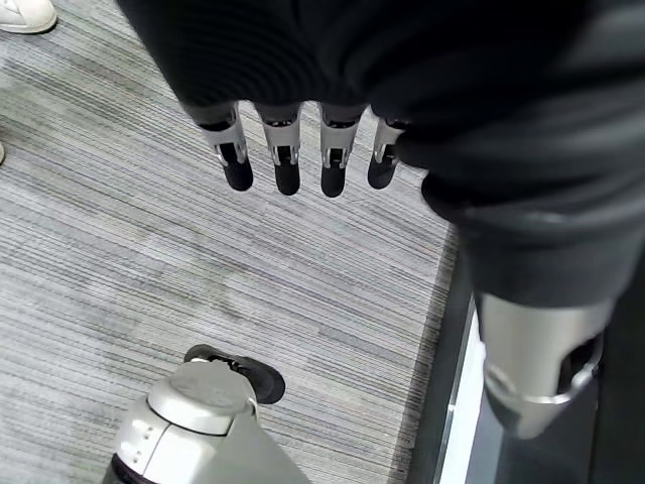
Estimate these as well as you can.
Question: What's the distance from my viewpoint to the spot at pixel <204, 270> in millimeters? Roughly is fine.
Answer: 596 mm

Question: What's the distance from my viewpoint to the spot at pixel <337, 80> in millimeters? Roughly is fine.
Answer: 69 mm

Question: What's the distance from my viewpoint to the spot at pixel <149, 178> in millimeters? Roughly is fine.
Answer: 592 mm

